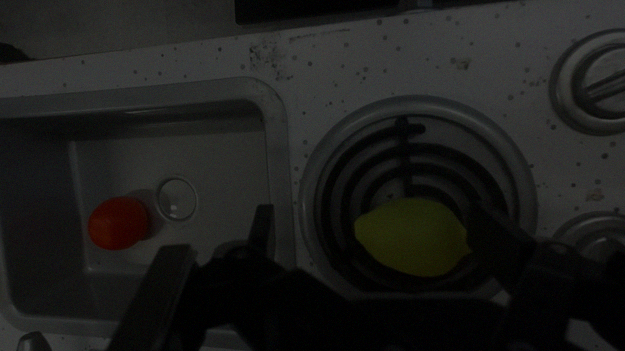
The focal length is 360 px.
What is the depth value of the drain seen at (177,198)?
~327 mm
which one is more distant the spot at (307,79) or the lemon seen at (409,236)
The spot at (307,79)
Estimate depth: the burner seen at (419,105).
~199 mm
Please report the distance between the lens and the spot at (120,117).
~285 mm
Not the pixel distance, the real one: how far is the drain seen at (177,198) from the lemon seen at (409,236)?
~229 mm
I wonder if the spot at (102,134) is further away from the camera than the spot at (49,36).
No
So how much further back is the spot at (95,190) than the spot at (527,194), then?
~155 mm
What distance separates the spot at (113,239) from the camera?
~308 mm
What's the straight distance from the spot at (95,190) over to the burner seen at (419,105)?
~308 mm
